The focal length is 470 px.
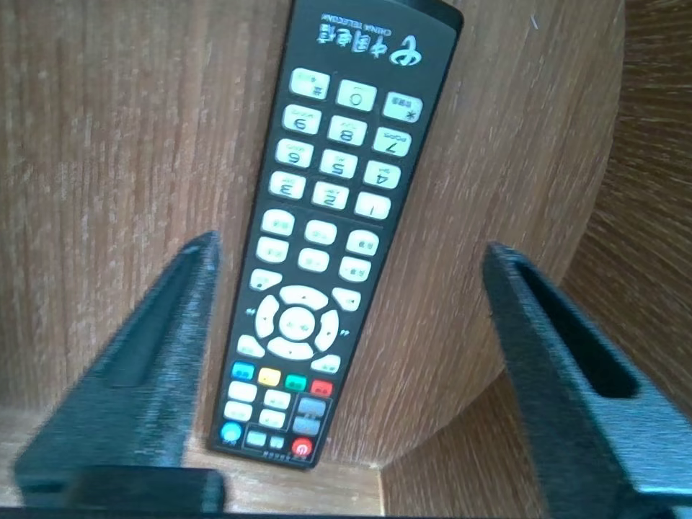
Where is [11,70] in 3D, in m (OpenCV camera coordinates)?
(-0.117, -0.066, 0.155)

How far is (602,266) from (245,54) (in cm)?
14.4

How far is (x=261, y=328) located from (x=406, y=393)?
3.00 inches

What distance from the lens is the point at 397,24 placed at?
0.13m

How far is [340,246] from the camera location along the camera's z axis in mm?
159

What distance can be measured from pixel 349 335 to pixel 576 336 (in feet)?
0.31

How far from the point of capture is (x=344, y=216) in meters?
0.16

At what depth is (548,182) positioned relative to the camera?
0.18 meters

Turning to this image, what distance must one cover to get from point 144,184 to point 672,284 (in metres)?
0.17

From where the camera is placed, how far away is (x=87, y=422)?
6.6cm

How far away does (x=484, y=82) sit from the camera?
163mm

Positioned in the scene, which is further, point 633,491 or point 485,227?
point 485,227

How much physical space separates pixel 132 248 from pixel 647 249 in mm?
181

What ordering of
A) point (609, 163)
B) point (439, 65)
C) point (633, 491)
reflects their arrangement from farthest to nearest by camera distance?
1. point (609, 163)
2. point (439, 65)
3. point (633, 491)

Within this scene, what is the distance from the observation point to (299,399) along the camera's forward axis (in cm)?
18.9

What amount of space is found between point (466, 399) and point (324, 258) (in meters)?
0.10

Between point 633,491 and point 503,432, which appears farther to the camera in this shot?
point 503,432

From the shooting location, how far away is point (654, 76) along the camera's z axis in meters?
0.15

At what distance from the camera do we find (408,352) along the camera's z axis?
201 millimetres

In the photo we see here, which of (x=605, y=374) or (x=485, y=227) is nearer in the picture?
(x=605, y=374)

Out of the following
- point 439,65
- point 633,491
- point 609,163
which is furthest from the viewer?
point 609,163

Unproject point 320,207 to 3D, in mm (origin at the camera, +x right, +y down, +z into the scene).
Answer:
(-9, -17, 155)

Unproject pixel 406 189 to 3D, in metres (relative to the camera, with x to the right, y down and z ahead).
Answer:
(0.019, -0.022, 0.152)
